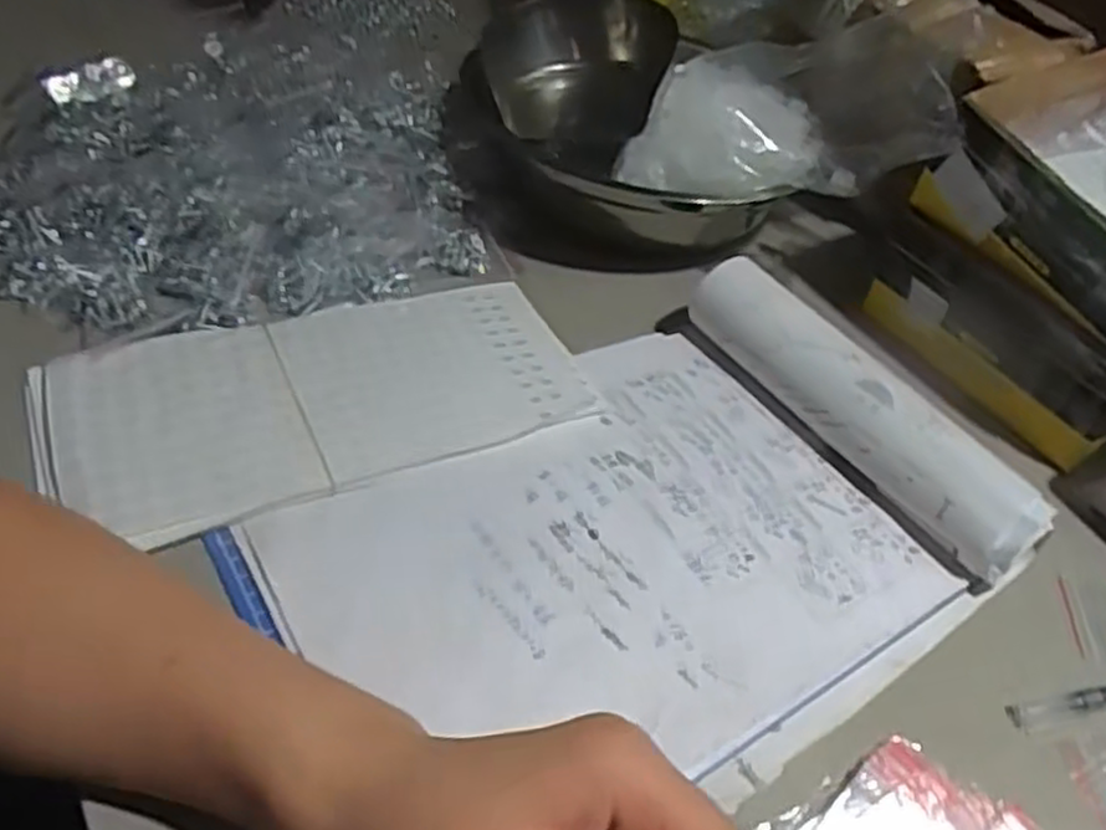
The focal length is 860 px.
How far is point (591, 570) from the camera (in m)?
0.368
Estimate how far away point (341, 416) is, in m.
0.422
